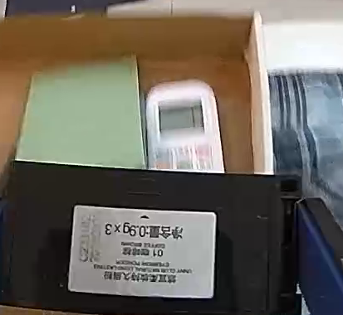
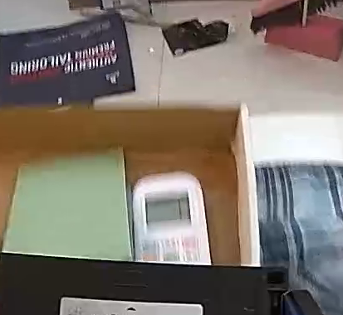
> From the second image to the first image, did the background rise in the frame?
yes
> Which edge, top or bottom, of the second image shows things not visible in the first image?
top
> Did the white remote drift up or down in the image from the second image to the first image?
up
